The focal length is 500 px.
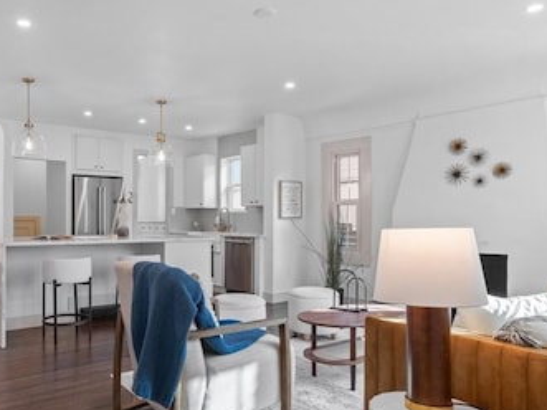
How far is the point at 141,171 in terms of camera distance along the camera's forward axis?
7.83 meters

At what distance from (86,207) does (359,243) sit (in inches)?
155

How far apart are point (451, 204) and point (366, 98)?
155cm

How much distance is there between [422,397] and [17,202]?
613 centimetres

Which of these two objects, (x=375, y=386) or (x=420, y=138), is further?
(x=420, y=138)

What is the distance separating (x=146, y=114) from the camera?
21.4 feet

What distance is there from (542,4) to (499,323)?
248 cm

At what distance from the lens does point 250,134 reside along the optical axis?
26.3 feet

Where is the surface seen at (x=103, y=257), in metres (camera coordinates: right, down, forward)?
(-2.00, 0.61, 5.56)

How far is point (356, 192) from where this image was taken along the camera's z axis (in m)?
6.84

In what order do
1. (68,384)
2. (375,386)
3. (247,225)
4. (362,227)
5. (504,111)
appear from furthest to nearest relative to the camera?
(247,225) → (362,227) → (504,111) → (68,384) → (375,386)

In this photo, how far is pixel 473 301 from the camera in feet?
6.03

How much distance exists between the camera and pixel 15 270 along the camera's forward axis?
4.98 m

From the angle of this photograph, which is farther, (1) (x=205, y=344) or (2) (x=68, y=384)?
(2) (x=68, y=384)

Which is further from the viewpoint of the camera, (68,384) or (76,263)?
(76,263)

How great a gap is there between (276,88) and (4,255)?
131 inches

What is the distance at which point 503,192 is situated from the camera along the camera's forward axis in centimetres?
544

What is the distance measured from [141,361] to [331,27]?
9.04 feet

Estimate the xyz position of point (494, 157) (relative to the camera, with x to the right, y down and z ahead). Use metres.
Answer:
(2.18, -0.47, 5.51)

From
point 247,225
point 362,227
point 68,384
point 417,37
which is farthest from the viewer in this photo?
point 247,225

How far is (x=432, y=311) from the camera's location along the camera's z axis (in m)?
1.91

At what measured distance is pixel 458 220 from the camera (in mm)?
5708

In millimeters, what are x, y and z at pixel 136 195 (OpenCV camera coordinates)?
(-2239, -148, 7811)
